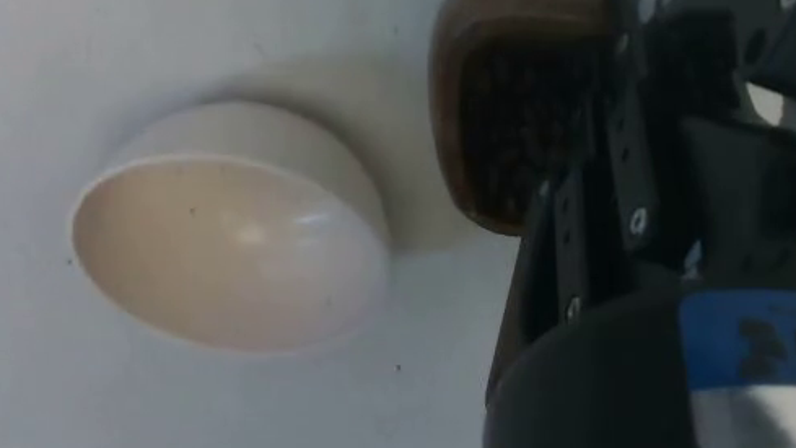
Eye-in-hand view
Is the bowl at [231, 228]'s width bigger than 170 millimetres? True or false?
False.
